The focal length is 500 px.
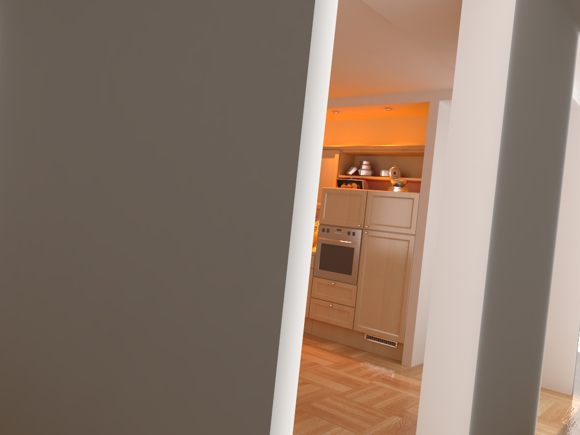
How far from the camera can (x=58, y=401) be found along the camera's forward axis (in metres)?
2.09

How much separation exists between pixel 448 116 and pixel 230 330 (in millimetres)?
4223

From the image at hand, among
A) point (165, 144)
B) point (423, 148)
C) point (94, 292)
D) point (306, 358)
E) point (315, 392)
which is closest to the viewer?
point (165, 144)

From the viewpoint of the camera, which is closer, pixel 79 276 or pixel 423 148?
pixel 79 276

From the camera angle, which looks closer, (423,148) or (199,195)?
(199,195)

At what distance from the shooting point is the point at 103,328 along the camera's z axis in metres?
1.90

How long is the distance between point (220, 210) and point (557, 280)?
4161 mm

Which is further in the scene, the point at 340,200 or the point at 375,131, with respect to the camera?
the point at 375,131

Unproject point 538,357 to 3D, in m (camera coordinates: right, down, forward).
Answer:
(1.56, 0.88, 3.15)

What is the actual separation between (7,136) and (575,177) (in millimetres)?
4540

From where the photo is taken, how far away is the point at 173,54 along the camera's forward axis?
172 cm

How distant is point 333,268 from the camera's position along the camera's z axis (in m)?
5.54

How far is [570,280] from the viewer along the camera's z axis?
4.58m

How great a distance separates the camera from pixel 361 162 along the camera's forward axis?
232 inches

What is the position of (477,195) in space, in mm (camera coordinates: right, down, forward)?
(867, -103, 2318)

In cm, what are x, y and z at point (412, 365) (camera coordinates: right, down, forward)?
(120, 145, 491)

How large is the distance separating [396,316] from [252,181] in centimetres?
393

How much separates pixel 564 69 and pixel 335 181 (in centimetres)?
313

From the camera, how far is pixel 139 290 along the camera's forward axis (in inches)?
69.4

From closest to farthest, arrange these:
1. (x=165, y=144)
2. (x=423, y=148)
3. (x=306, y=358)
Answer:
(x=165, y=144) → (x=306, y=358) → (x=423, y=148)

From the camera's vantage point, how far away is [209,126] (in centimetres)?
157

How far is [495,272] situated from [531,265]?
0.59 meters

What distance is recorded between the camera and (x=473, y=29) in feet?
7.80
